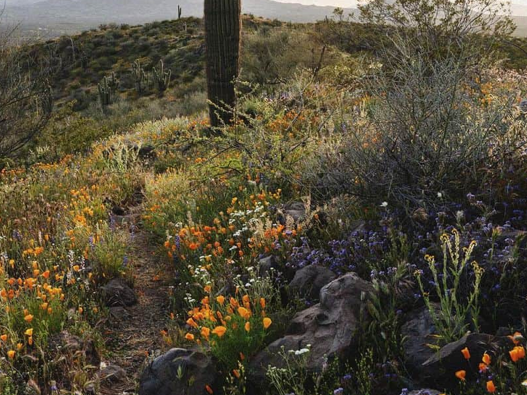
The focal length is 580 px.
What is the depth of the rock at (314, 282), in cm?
422.7
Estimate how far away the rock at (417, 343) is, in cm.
323.8
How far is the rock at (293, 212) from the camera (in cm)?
548.0
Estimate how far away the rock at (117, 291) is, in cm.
539.1
